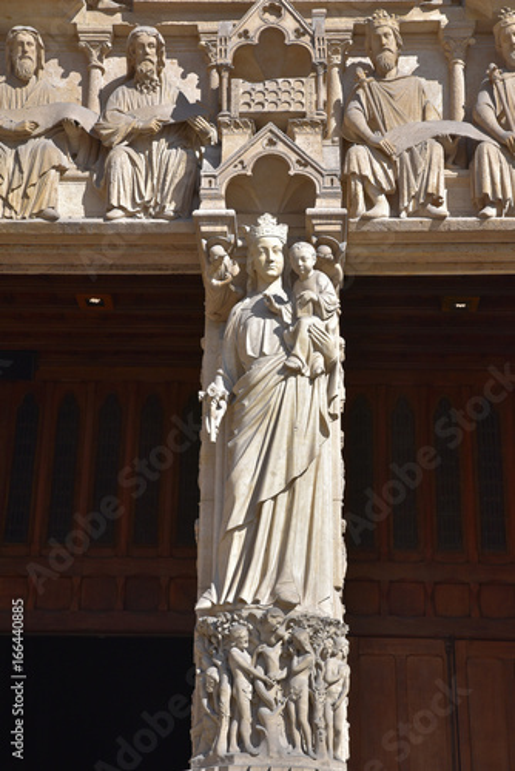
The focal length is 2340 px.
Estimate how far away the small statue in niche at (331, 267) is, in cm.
1570.3
